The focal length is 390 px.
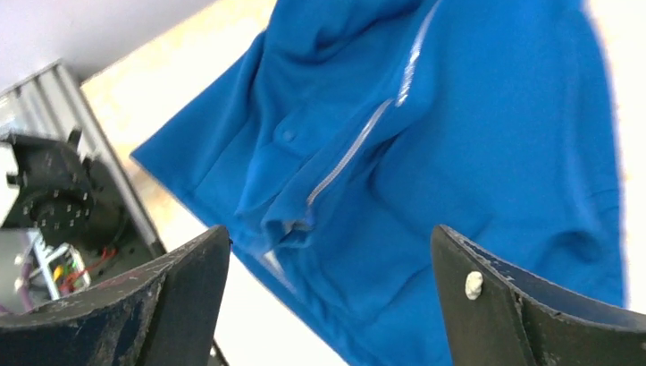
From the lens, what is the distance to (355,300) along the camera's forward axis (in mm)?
390

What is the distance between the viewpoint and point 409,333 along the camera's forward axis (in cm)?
37.0

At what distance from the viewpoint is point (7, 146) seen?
34.9 cm

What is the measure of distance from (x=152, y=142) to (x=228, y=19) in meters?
0.240

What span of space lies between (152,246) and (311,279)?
197mm

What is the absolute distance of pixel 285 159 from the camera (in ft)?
1.518

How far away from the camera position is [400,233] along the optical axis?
416mm

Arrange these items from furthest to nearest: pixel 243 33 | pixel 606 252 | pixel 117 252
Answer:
pixel 243 33, pixel 117 252, pixel 606 252

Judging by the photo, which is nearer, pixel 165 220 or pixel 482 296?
pixel 482 296

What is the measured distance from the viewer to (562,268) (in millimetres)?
361

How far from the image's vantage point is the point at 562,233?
0.360 m

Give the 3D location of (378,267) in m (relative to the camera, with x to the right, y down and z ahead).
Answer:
(0.058, 0.087, 0.401)

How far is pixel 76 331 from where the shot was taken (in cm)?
6.2

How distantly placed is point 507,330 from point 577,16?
54.3cm

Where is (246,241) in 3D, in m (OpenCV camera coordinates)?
(-0.085, 0.064, 0.433)

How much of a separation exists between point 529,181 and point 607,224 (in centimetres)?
8.6

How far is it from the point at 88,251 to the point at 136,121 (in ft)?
0.623

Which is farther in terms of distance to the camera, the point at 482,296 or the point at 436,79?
the point at 436,79

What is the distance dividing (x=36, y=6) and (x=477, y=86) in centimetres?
59.9

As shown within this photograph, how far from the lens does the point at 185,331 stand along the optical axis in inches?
4.13

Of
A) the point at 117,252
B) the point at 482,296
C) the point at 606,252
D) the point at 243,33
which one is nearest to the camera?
the point at 482,296

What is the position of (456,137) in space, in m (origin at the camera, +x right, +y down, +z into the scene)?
(0.157, -0.054, 0.447)
